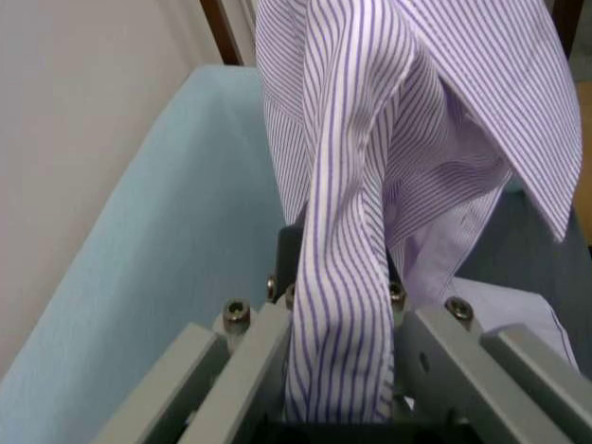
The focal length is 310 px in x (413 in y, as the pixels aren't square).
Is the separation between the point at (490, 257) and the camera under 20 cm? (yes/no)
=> no
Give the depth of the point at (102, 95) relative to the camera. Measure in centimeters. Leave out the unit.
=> 53.2
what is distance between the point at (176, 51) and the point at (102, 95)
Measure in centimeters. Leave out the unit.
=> 23.9
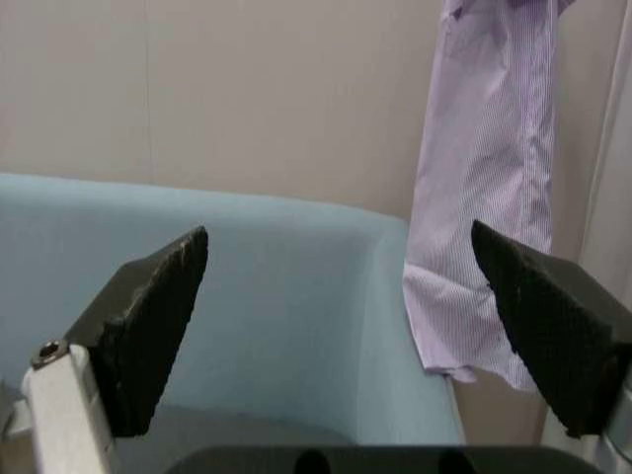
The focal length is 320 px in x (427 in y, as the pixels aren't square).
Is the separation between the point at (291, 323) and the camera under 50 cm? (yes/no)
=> yes
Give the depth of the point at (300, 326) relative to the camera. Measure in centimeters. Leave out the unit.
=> 39.6
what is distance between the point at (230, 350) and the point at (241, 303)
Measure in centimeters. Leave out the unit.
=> 4.8
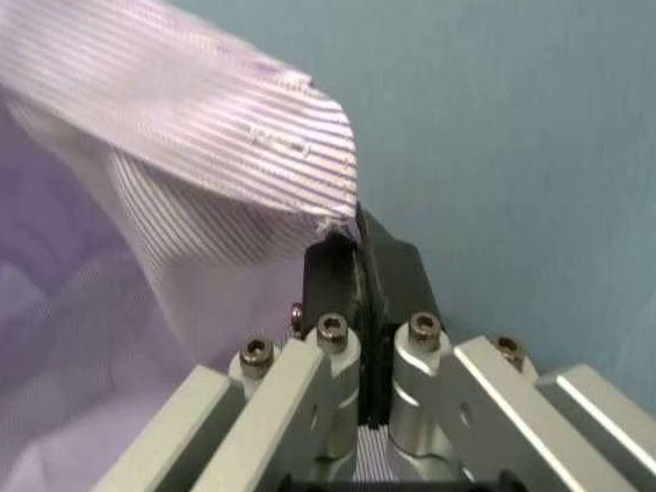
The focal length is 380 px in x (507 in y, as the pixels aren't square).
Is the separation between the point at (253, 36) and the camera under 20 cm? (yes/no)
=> no
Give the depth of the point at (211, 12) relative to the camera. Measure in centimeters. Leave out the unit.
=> 44.4
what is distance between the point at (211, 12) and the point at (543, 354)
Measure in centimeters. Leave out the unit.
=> 49.9
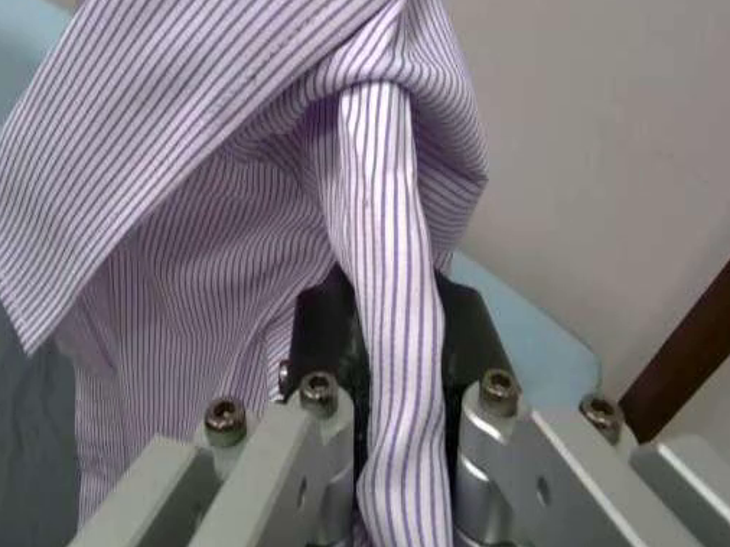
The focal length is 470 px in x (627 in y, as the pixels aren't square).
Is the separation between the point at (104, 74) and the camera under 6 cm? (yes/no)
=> no
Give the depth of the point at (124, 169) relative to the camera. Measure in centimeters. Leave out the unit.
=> 12.1
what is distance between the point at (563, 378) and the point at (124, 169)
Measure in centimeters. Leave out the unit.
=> 63.2
